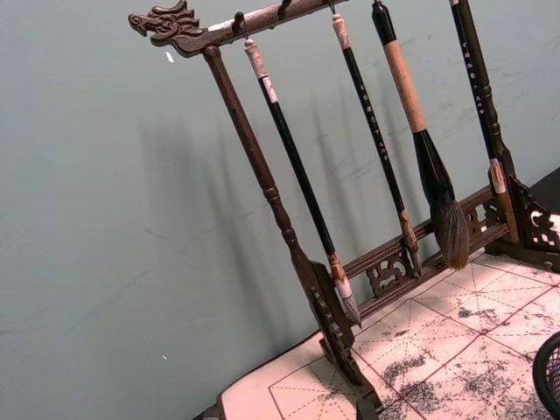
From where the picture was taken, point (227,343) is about 0.50 meters away.
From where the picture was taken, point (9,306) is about 0.41 meters away.
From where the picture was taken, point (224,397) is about 0.47 meters away.
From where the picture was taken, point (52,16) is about 0.40 meters away.
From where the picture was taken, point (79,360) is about 0.44 meters away.
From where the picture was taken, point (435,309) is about 0.43 meters away.
